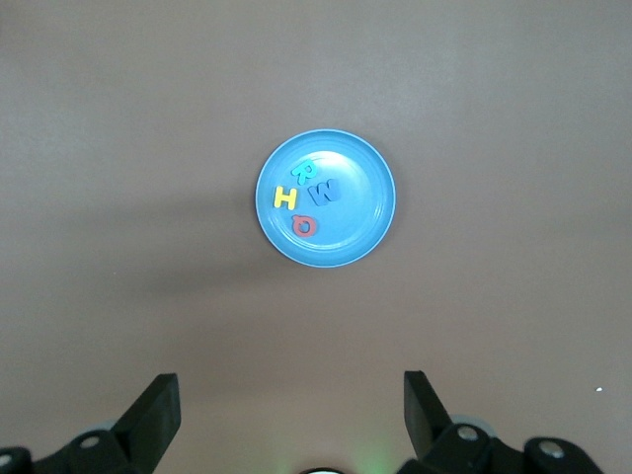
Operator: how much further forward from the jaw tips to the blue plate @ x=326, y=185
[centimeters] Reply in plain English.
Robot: 39.8 cm.
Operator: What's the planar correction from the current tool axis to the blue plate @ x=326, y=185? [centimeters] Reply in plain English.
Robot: The gripper should go 2.6 cm right and 9.1 cm up.
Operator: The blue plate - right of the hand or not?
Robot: Yes
